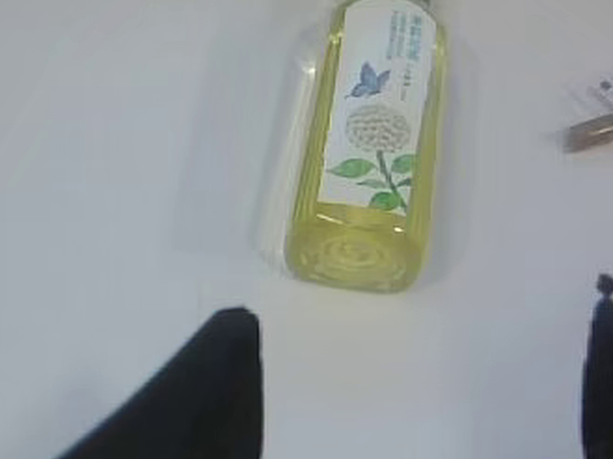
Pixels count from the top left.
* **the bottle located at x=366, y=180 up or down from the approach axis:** Down.
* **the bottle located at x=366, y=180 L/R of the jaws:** Left.
